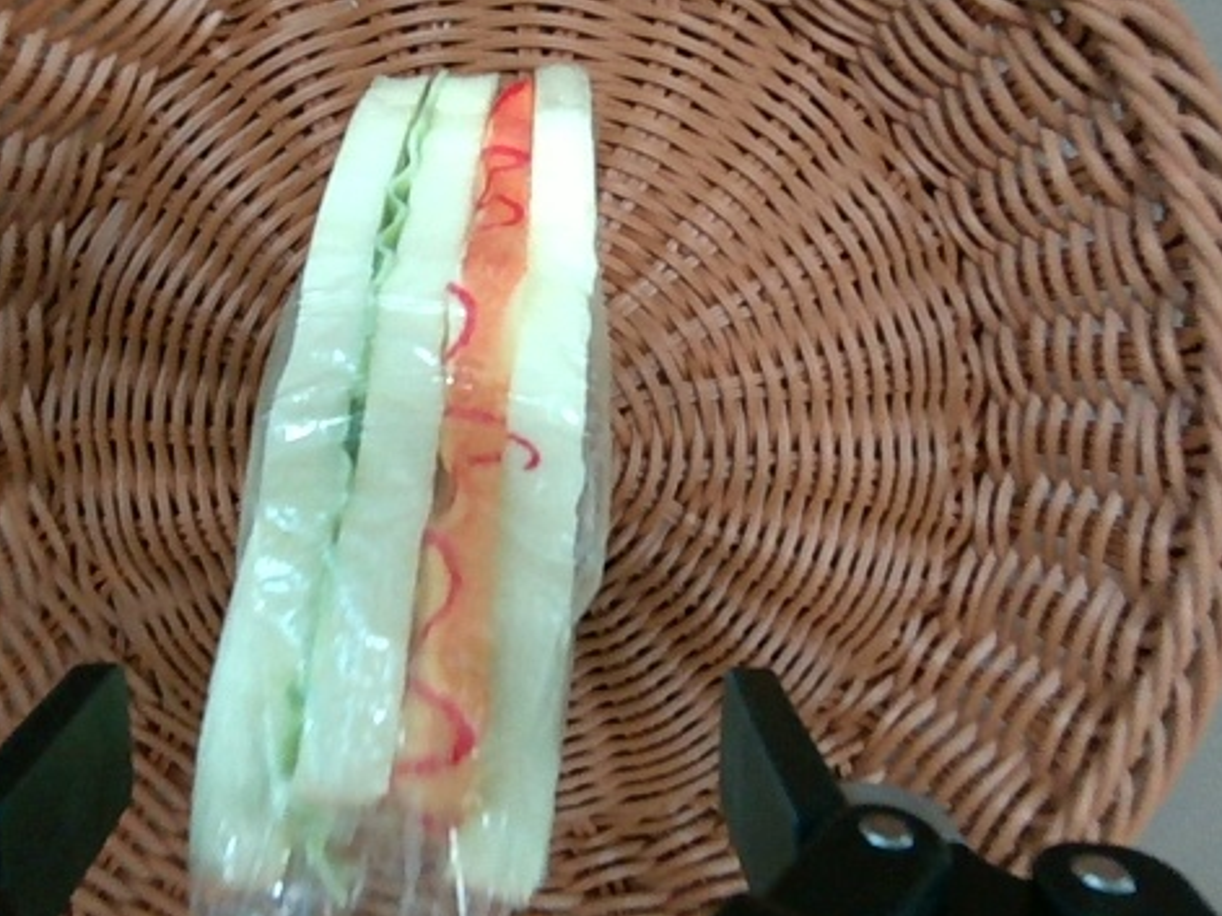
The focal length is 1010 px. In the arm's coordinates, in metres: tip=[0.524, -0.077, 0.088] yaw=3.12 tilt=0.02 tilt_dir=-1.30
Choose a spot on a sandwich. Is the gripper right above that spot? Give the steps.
Sandwich: pixel (437, 507)
Spot straight below the gripper: (433, 683)
Error right in the picture ~ 0.002 m
Error up in the picture ~ 0.034 m
Picture right, in the arm's axes = (cos(yaw), sin(yaw)) = (cos(3.12), sin(3.12)) = (-1.000, 0.022)
Picture up, in the arm's axes = (-sin(yaw), cos(yaw)) = (-0.022, -1.000)
Move = error right * picture right + error up * picture up = 0.002 * (-1.000, 0.022) + 0.034 * (-0.022, -1.000) = (-0.003, -0.034) m
Target = tip + move = (0.524, -0.077) + (-0.003, -0.034) = (0.521, -0.111) m
Length of the move = sqrt((-0.003)**2 + (-0.034)**2) = 0.034 m
Lined up (within 0.02 m)? 0.034 >= 0.02, so no
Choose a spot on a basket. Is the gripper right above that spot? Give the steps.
Basket: pixel (917, 245)
Spot straight below the gripper: (433, 683)
Error right in the picture ~ 0.106 m
Error up in the picture ~ 0.067 m
Picture right, in the arm's axes = (cos(yaw), sin(yaw)) = (cos(3.12), sin(3.12)) = (-1.000, 0.022)
Picture up, in the arm's axes = (-sin(yaw), cos(yaw)) = (-0.022, -1.000)
Move = error right * picture right + error up * picture up = 0.106 * (-1.000, 0.022) + 0.067 * (-0.022, -1.000) = (-0.107, -0.065) m
Target = tip + move = (0.524, -0.077) + (-0.107, -0.065) = (0.417, -0.142) m
Length of the move = sqrt((-0.107)**2 + (-0.065)**2) = 0.125 m
Lined up (within 0.02 m)? 0.125 >= 0.02, so no
